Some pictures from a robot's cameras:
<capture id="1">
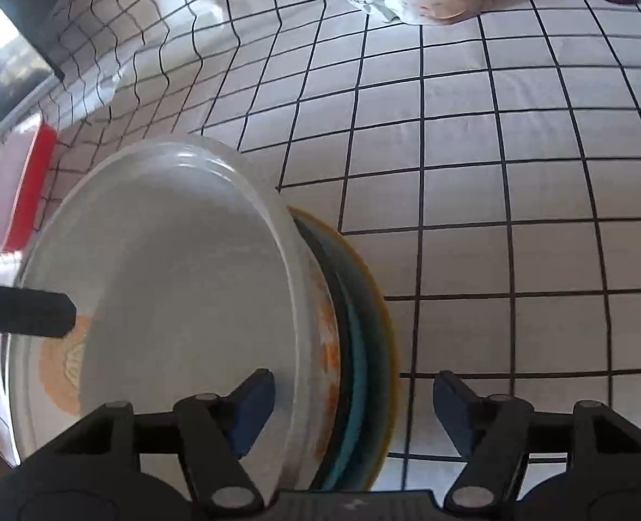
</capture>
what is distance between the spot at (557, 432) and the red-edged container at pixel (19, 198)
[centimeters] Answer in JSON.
{"answer_cm": 48.9}
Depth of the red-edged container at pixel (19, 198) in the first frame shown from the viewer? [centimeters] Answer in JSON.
{"answer_cm": 35.5}
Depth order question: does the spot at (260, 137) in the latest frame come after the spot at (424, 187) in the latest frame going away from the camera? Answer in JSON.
{"answer": true}
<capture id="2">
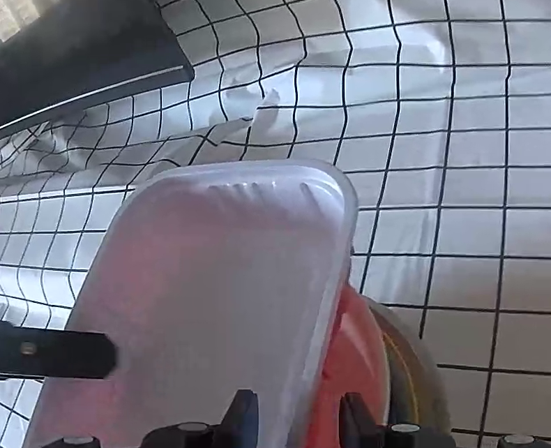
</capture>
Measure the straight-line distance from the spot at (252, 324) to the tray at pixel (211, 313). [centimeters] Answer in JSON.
{"answer_cm": 1.9}
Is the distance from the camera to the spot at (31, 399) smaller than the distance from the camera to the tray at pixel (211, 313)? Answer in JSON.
{"answer": false}
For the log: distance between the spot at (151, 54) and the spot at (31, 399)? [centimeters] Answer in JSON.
{"answer_cm": 34.1}
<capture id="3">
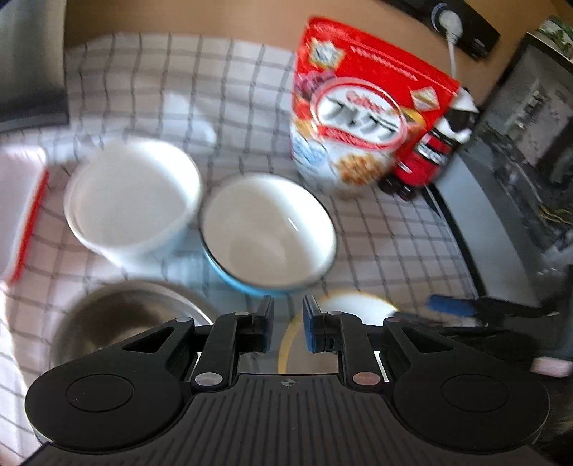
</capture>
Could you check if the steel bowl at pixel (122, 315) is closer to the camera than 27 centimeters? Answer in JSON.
{"answer": true}
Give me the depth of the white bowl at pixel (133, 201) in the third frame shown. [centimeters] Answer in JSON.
{"answer_cm": 29.7}
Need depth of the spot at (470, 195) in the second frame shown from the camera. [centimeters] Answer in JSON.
{"answer_cm": 36.5}
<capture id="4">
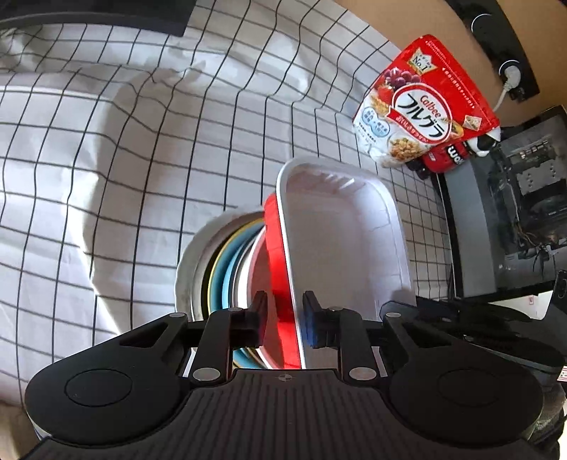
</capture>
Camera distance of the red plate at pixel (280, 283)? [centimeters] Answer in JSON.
{"answer_cm": 13.4}
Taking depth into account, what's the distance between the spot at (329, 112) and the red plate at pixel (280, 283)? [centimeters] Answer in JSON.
{"answer_cm": 41.5}
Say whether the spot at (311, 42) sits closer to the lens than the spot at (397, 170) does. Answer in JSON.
{"answer": true}
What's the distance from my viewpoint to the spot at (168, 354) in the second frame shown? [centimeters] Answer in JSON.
{"answer_cm": 19.1}
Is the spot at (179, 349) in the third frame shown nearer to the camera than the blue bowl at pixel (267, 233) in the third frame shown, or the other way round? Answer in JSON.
{"answer": "spot at (179, 349) in the third frame shown"}
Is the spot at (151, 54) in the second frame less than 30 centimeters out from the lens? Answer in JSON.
{"answer": false}
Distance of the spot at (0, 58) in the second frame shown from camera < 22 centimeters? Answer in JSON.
{"answer": false}
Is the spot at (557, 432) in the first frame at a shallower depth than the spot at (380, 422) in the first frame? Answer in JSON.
{"answer": true}
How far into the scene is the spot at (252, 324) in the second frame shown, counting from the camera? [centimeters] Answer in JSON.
{"answer_cm": 18.4}
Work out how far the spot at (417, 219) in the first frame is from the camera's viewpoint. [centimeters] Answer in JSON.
{"answer_cm": 21.6}
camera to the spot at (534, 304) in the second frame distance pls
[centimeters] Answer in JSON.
{"answer_cm": 29.8}
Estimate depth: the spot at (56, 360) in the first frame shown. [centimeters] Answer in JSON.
{"answer_cm": 15.0}
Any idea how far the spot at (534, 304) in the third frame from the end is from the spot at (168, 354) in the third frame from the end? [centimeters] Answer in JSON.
{"answer_cm": 23.0}
